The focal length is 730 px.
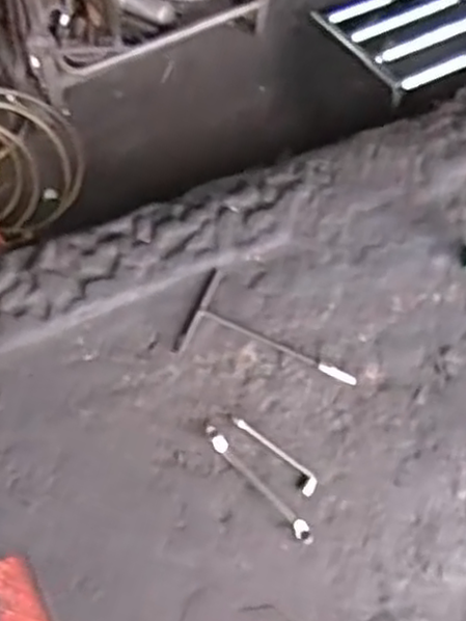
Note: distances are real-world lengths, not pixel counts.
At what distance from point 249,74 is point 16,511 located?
1.128 m

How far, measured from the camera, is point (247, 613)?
119.7 cm

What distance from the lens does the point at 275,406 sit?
135.1 centimetres

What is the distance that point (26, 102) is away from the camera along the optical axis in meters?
1.689

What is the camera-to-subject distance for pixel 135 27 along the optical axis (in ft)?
5.527

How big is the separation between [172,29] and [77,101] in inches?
10.69

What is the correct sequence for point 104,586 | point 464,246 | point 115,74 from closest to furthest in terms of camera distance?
point 104,586, point 464,246, point 115,74

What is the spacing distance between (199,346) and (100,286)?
0.220 meters

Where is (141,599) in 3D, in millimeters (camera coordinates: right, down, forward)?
(-156, 493, 1185)

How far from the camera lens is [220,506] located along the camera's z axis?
127.2 cm

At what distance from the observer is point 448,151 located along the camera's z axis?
1.572 meters

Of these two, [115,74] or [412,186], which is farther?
[115,74]

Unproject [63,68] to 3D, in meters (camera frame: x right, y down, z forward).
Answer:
(-0.362, -0.504, 1.616)

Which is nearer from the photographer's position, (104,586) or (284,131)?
(104,586)

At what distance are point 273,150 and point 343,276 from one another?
48.2 cm

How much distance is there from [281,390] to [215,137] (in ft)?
2.336

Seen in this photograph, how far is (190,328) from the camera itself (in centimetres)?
139.2

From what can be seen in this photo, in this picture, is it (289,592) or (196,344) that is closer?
(289,592)

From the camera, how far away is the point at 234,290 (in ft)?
4.661

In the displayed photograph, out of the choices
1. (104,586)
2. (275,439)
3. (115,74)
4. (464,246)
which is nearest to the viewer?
(104,586)

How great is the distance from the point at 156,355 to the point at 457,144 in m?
0.759

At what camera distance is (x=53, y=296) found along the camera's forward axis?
136.8cm

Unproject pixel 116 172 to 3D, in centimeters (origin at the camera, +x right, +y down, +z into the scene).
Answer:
(-28.0, -31.9, 178.7)
